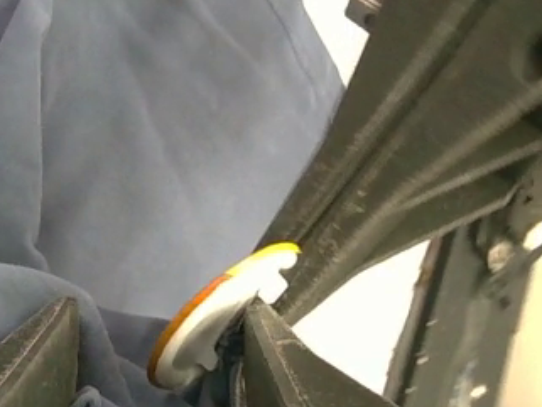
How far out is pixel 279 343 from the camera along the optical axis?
11.4cm

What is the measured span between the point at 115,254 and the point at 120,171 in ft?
0.098

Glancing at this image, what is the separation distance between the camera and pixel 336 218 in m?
0.142

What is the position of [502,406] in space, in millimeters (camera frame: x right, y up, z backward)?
(174, -154, -518)

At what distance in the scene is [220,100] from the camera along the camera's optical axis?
27.8cm

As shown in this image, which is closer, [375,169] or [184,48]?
[375,169]

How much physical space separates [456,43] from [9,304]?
0.333 feet

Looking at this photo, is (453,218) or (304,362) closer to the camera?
(304,362)

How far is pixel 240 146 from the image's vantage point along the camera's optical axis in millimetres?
288

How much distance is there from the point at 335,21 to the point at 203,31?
104 millimetres

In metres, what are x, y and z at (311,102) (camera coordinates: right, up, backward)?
(0.019, 0.049, -0.330)

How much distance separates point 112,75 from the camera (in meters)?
0.232

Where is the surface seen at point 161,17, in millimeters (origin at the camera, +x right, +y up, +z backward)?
(-42, 70, -250)

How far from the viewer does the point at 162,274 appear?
9.70 inches

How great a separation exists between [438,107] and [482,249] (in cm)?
37.1

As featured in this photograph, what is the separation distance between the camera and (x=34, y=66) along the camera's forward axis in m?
0.179

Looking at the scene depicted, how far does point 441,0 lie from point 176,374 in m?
0.089

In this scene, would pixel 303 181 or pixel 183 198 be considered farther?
pixel 183 198

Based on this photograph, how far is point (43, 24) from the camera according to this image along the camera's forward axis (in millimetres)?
182

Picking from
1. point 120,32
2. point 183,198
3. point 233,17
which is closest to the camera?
point 120,32

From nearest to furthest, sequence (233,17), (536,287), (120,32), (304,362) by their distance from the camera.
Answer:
(304,362)
(120,32)
(233,17)
(536,287)

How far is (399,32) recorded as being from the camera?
0.443 ft

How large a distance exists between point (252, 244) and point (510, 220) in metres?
0.282
